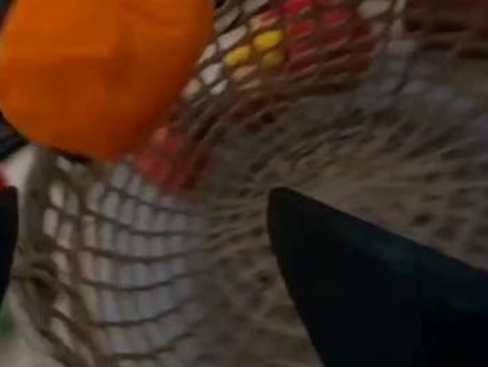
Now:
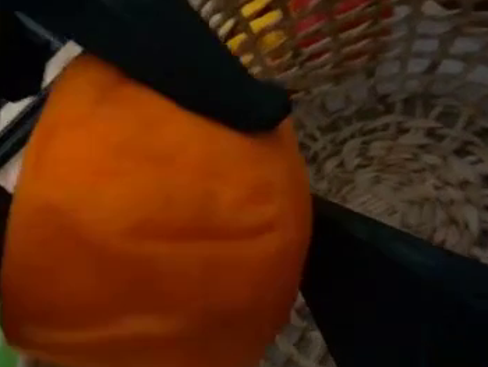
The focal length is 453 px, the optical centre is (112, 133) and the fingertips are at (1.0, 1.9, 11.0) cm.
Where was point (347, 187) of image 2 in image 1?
[314, 179]
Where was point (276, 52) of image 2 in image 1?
[274, 68]
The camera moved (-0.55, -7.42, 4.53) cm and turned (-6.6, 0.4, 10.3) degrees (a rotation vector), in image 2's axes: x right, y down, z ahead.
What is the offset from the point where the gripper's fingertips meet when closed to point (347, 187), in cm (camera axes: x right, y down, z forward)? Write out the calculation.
In image 1: (314, 179)
Lens distortion: small
Corrected for the turn = (314, 179) rotated by (6.6, -0.4, -10.3) degrees = (310, 90)
Shift in y = 90 − 187 = -97 px
Pixels from centre = 90 − 133 = -43 px
Depth = (focal length × move down − pixels from centre × move ahead) / shift = (453 × (-7.42) − (-43) × 4.53) / (-97) = (-3361.26 − (-194.79)) / (-97) = -3166.47 / (-97) = 32.6 cm
Right of the camera ≈ 17.1 cm
Down from the camera ≈ 3.9 cm
Offset = (right, down, depth) − fingertips = (17.1, 3.9, 32.6) − (1.0, 1.9, 11.0) = (16.1, 2.0, 21.6) cm
Is that point where the fingertips would close? no
